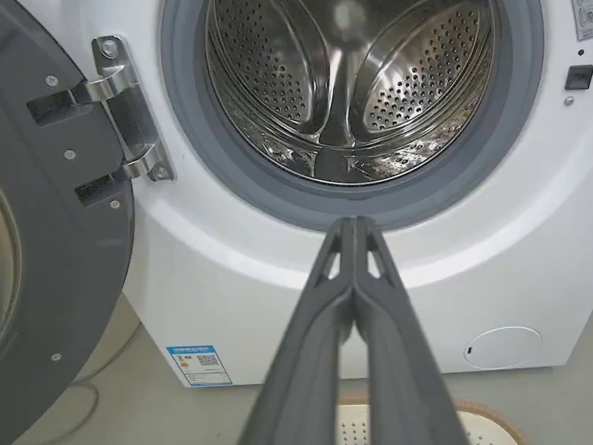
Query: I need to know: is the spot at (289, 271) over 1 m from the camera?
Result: no
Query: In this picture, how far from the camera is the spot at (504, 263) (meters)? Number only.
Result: 0.422
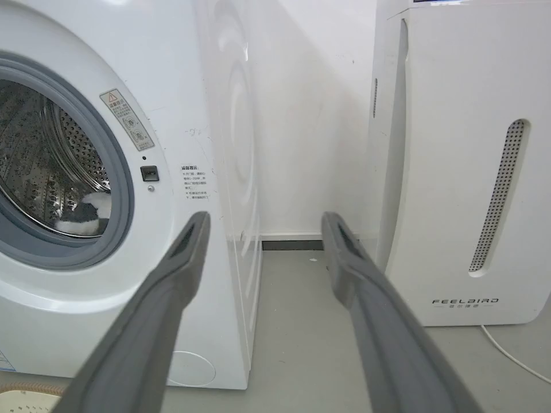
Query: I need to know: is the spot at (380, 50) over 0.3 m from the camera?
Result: yes
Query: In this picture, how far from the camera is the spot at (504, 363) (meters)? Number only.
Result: 0.618
